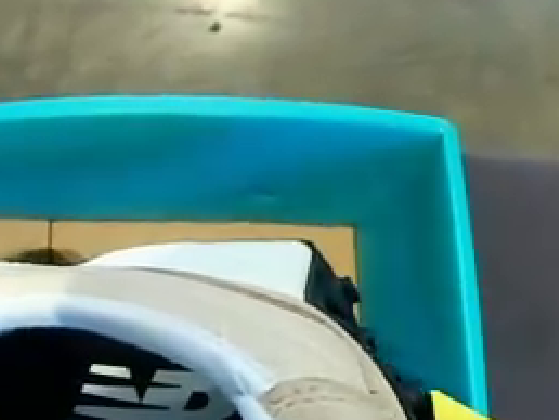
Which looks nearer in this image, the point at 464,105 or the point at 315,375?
the point at 315,375

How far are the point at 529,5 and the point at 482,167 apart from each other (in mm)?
1555

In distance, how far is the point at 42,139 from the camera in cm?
17.8

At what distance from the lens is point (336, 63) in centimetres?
125.0

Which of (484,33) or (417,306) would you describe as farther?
(484,33)

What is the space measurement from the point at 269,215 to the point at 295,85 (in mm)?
985

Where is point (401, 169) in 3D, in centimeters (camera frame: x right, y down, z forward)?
(5.9, -2.0, 21.7)

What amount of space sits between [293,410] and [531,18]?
71.88 inches

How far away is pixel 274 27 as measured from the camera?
1246mm

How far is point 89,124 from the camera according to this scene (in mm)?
171

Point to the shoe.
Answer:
(70,412)

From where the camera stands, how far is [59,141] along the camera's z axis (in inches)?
7.16

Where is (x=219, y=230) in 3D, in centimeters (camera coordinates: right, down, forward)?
(-4.0, 1.3, 30.1)

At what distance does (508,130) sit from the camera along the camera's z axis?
129.4 cm

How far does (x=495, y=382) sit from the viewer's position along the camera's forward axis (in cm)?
31.2

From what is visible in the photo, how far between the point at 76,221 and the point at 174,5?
1118mm

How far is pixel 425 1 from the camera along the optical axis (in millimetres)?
1361
